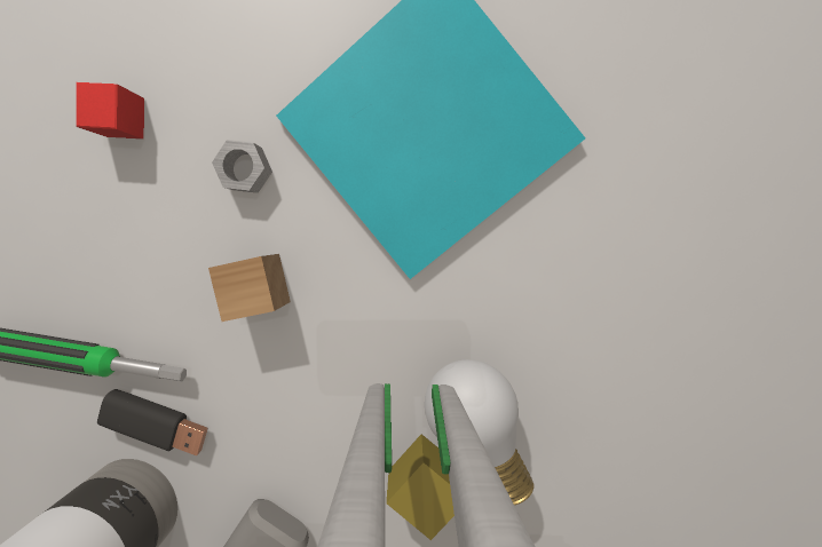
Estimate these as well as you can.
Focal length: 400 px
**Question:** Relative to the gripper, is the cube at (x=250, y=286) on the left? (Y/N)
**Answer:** Y.

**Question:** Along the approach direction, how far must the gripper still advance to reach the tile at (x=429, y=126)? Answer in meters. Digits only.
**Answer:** 0.075

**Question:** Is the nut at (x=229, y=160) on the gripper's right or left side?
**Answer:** left

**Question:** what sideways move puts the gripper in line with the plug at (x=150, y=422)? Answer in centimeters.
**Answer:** left 11.1

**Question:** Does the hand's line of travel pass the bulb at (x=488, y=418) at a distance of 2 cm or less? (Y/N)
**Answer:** N.

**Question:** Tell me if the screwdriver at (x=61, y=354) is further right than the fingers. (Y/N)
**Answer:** N.

